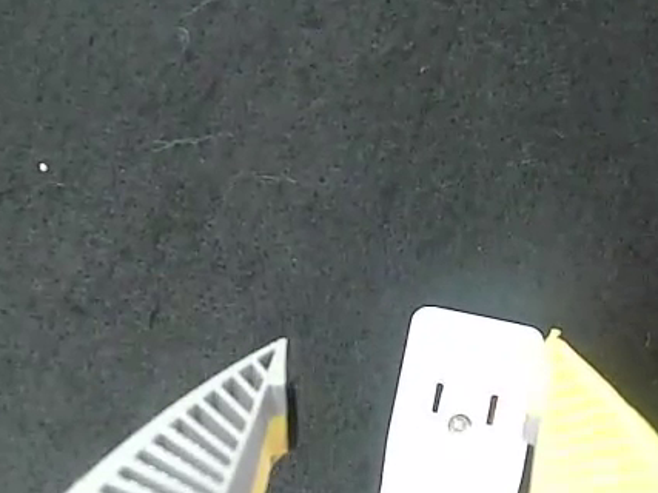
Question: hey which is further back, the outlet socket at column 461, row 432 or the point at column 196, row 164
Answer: point at column 196, row 164

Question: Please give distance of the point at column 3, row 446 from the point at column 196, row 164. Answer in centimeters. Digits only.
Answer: 8.4

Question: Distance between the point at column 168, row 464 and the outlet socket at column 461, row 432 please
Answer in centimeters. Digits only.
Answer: 6.5

